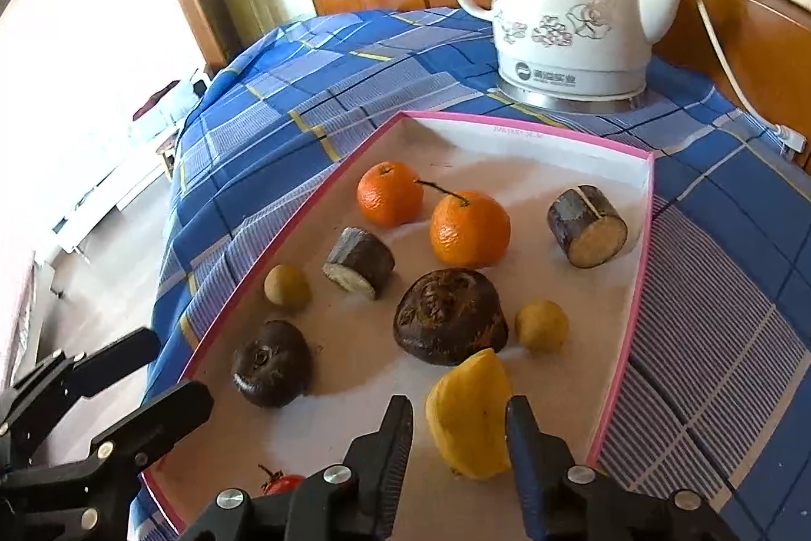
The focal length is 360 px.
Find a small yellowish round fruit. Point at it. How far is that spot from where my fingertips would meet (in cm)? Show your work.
Where the fingertips would meet: at (462, 407), depth: about 12.9 cm
Small yellowish round fruit: at (540, 326), depth: about 15.4 cm
Ahead = object depth - fingertip depth = 15.4 - 12.9 = 2.5 cm
Right of the fingertips: about 3.4 cm
Down from the fingertips: about -2.8 cm
Straight-line distance = sqrt(ahead^2 + right^2 + down^2) = sqrt(2.5^2 + 3.4^2 + (-2.8)^2) = 5.1 cm
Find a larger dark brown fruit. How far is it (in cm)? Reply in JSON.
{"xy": [449, 315], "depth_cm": 15.0}
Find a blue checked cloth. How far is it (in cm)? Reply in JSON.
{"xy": [760, 322], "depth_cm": 15.6}
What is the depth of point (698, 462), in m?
0.13
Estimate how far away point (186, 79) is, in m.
1.36
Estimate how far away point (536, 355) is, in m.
0.17
